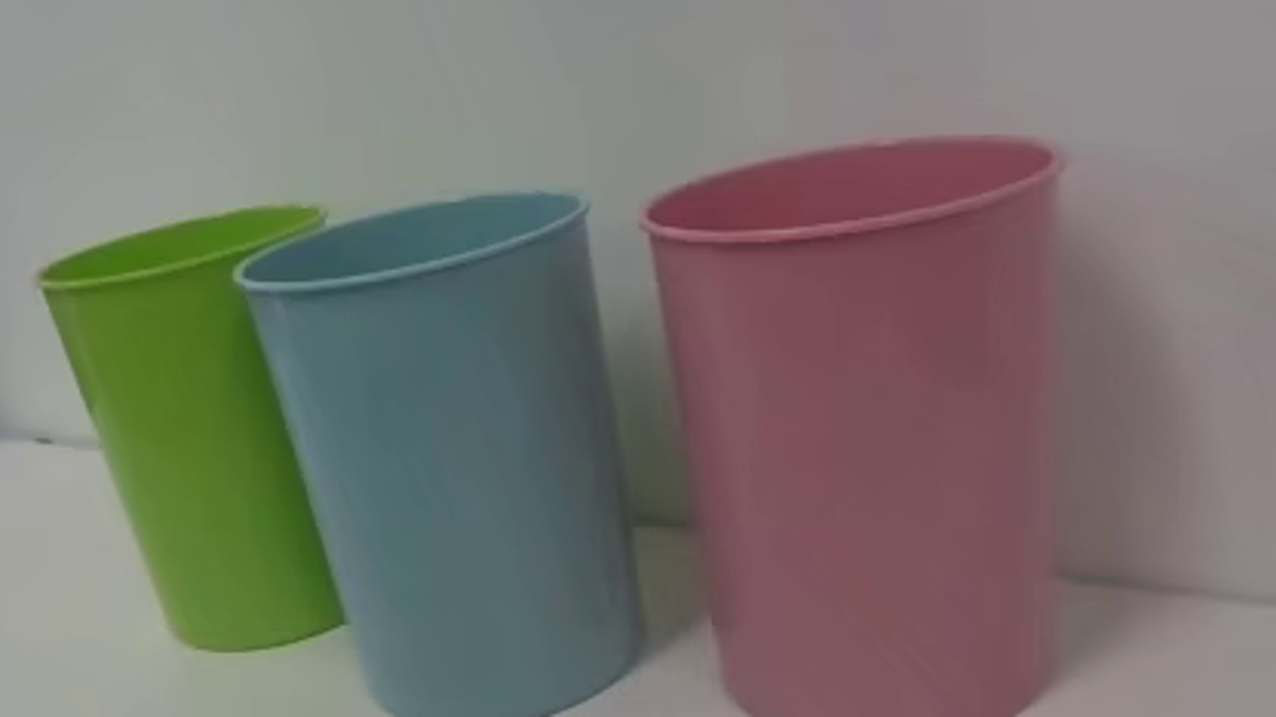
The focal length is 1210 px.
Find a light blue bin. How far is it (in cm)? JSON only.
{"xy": [461, 467], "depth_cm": 52.3}
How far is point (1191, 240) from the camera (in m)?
0.508
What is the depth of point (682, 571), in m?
0.693
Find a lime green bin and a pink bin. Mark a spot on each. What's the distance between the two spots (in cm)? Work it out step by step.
Lime green bin: at (191, 433), depth ≈ 64.2 cm
Pink bin: at (863, 467), depth ≈ 45.7 cm
Offset in the image plane ≈ 30.7 cm
Depth offset = 64.2 - 45.7 = 18.5 cm
Straight-line distance = √(offset in the image plane² + depth offset²) = √(30.7² + 18.5²) = 35.8 cm
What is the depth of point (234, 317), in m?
0.619
